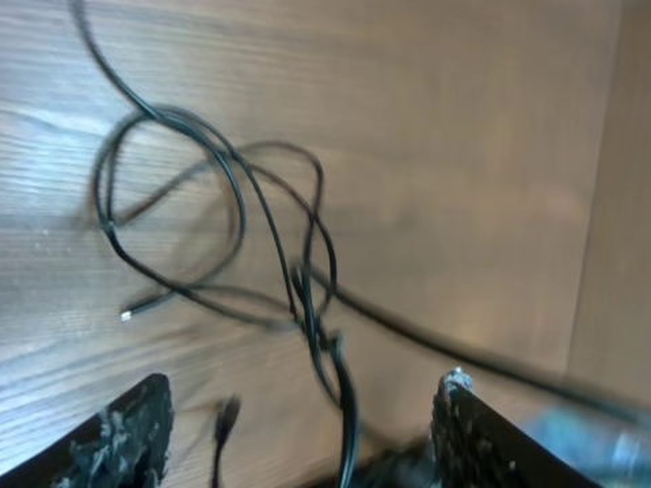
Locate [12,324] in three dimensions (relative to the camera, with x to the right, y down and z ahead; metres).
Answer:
(-0.218, 0.056, 0.296)

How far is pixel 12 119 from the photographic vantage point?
28.0 centimetres

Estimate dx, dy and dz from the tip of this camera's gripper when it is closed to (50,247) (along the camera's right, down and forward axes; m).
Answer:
(-0.191, -0.031, 0.209)

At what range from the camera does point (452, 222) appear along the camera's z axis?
59.1 cm

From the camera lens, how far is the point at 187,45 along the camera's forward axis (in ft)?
1.129

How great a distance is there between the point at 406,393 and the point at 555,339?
417 mm

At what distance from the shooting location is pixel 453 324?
0.627 meters

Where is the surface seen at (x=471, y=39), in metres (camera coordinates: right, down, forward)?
(0.184, -0.258, 0.561)

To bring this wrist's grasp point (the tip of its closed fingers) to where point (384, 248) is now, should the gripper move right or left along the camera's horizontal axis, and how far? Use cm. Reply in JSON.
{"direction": "right", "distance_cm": 7.2}

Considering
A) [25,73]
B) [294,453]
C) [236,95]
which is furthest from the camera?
[294,453]

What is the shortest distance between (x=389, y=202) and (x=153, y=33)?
0.297m

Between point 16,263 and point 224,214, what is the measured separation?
6.24 inches

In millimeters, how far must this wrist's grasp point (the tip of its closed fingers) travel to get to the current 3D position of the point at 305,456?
440

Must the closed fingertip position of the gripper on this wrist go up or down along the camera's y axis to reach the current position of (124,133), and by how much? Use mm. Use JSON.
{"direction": "up", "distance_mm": 117}

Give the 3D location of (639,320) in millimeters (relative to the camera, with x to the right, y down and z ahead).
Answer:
(564, 138, 803)

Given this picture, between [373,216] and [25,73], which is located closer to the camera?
[25,73]

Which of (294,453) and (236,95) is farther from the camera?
(294,453)

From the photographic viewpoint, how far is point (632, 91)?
80.8cm

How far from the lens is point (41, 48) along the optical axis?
284mm

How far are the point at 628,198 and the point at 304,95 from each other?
2.285 feet

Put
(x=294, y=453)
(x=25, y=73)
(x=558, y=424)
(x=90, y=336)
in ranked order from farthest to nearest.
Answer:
(x=558, y=424) > (x=294, y=453) > (x=90, y=336) > (x=25, y=73)

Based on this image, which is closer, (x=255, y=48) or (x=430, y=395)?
(x=255, y=48)

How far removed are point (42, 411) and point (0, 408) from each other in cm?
2.7

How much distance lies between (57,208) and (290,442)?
0.328 m

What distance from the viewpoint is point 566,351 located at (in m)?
0.879

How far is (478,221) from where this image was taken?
627mm

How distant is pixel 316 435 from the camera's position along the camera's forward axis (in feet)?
1.613
